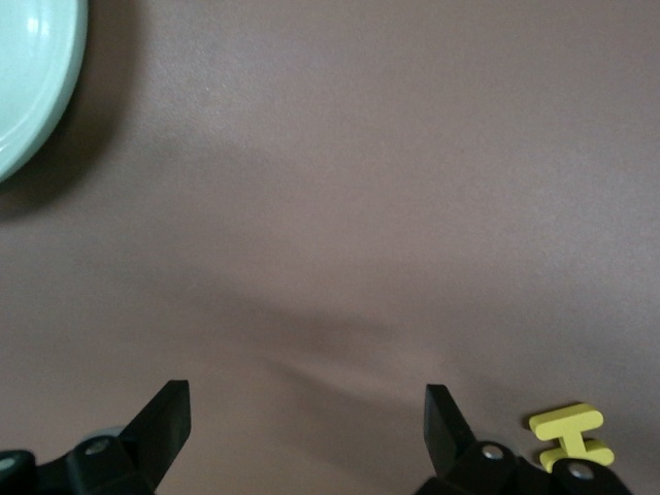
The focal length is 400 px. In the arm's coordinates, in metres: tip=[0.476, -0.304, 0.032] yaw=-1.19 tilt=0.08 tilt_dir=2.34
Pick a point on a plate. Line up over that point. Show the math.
Plate: pixel (42, 31)
Spot straight below the gripper: (319, 364)
Error right in the image ≈ -0.123 m
Error up in the image ≈ 0.163 m
Image right, in the arm's axes = (cos(yaw), sin(yaw)) = (cos(-1.19), sin(-1.19)) = (0.372, -0.928)
Image up, in the arm's axes = (-sin(yaw), cos(yaw)) = (0.928, 0.372)
Move = error right * image right + error up * image up = -0.123 * (0.372, -0.928) + 0.163 * (0.928, 0.372) = (0.106, 0.175) m
New position = tip + move = (0.476, -0.304) + (0.106, 0.175) = (0.582, -0.129) m
Distance to move = sqrt(0.106^2 + 0.175^2) = 0.205 m
Lined up before the move (within 0.02 m)? 0.205 >= 0.02, so no
